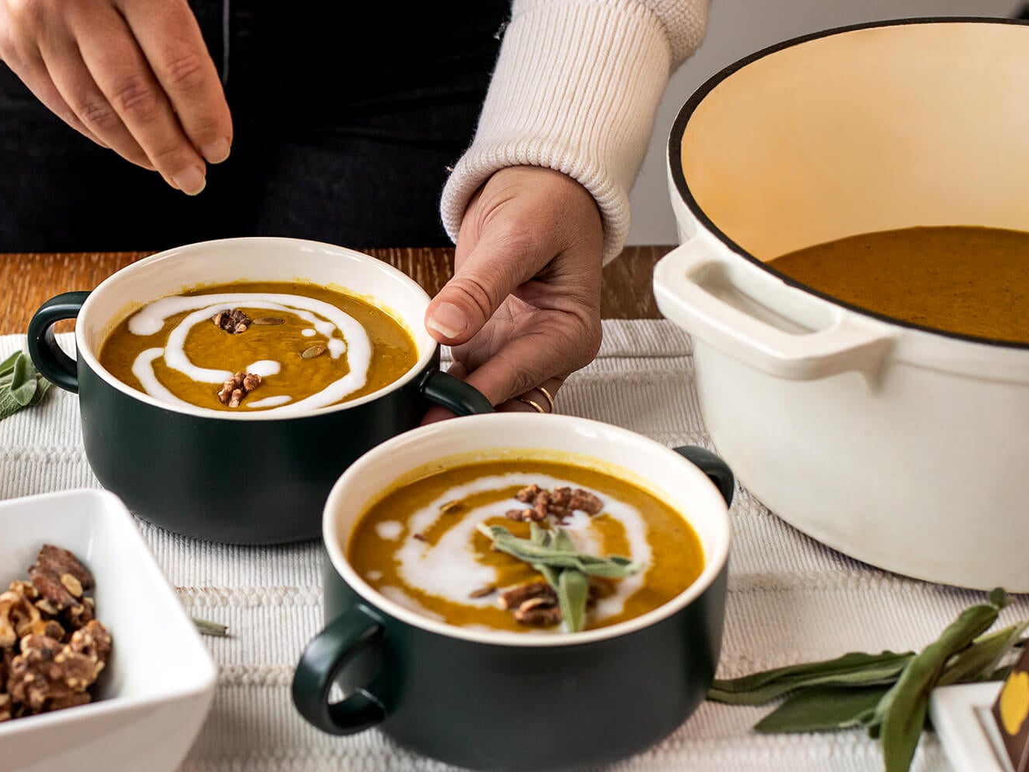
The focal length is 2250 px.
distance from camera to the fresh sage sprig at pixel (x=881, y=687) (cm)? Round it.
71 centimeters
